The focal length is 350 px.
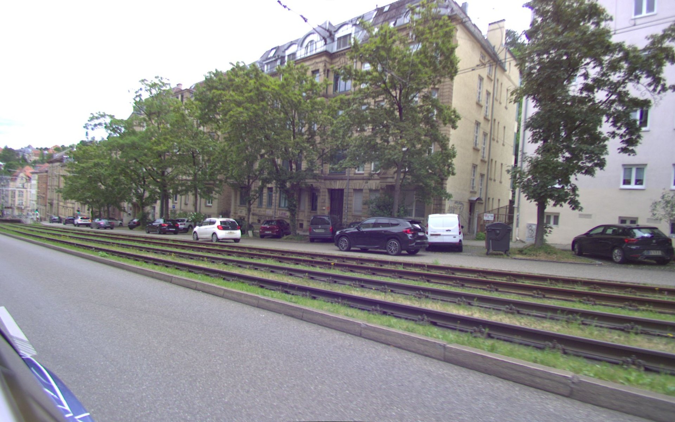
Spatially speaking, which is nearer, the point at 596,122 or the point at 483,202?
the point at 596,122

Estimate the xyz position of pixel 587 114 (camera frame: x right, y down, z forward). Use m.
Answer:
(9.41, -3.41, 12.92)

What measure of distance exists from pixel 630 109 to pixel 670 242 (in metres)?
4.70

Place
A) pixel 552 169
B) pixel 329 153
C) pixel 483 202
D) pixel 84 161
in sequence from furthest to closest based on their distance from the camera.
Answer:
pixel 84 161
pixel 483 202
pixel 329 153
pixel 552 169

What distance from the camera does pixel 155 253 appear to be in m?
12.8

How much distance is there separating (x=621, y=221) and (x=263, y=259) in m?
18.0

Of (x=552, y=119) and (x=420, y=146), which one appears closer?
(x=552, y=119)

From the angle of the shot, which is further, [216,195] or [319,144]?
[216,195]

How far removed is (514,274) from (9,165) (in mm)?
41977

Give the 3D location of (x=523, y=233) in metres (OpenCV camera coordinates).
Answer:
(11.11, 1.34, 20.38)

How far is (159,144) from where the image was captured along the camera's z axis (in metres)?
32.5

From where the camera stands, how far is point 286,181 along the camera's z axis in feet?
80.3

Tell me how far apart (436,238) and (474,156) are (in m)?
15.7

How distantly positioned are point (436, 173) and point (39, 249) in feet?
64.8

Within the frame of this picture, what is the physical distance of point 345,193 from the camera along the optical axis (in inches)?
1155

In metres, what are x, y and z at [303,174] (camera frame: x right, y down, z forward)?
(-2.26, -2.67, 27.15)

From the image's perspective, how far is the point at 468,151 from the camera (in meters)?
26.4

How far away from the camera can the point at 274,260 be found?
1092 cm

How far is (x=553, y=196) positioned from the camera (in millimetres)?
14471

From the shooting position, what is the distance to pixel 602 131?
14.7 m

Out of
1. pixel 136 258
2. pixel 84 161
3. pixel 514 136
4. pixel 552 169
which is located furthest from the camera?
pixel 84 161

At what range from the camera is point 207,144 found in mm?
31270

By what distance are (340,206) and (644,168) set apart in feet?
65.2
